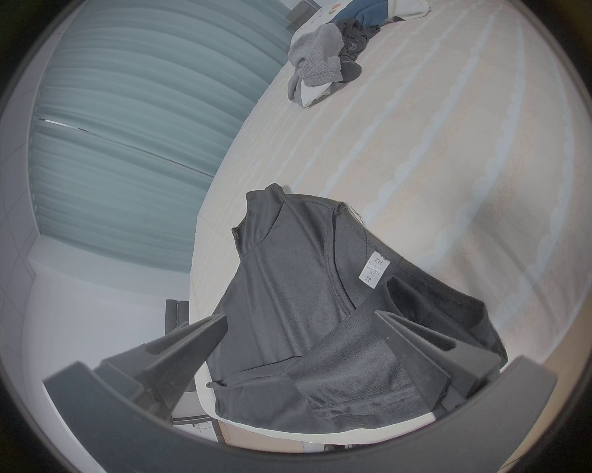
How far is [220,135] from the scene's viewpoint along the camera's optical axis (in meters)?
1.182

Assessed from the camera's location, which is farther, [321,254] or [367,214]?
[321,254]

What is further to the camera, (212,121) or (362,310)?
(212,121)

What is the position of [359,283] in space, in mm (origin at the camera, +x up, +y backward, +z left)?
(-47, -152, -65)

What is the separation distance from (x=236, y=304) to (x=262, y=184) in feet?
0.959

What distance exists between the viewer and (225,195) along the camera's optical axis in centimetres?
64.9

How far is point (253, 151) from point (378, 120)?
462 millimetres

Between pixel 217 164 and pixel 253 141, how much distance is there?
1.002 meters

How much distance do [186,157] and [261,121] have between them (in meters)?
1.057

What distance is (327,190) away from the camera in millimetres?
218

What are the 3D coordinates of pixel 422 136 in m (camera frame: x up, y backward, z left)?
(0.110, -0.129, -0.140)

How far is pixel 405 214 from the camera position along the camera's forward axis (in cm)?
13.5

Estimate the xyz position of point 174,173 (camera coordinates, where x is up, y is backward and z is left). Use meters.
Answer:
(0.602, -1.232, 1.156)

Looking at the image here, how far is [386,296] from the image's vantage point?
11.1 cm

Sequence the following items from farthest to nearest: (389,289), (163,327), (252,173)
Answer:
(163,327) > (252,173) > (389,289)

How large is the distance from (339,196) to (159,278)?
2.654 metres

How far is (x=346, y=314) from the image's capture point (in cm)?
14.7

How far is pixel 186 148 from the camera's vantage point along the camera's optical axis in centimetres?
113.3

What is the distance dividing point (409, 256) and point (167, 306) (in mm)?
2478

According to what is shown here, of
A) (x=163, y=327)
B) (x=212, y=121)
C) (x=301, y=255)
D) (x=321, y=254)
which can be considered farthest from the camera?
(x=163, y=327)

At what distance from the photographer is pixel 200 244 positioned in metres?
0.846

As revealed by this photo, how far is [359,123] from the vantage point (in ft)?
0.655

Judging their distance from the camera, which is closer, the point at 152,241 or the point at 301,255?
the point at 301,255
